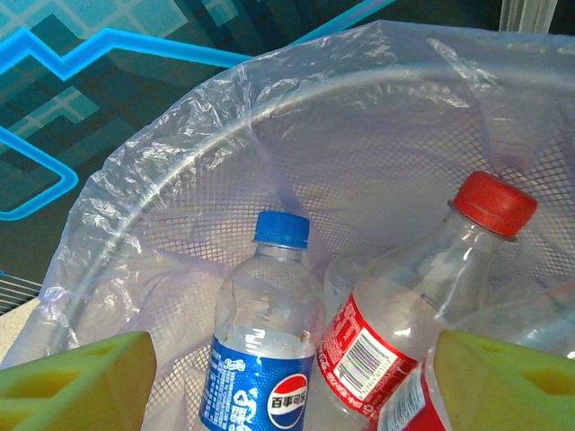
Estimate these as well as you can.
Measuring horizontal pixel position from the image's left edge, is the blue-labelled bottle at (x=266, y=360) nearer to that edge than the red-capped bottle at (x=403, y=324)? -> yes
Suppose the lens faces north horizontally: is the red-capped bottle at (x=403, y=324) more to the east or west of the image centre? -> east
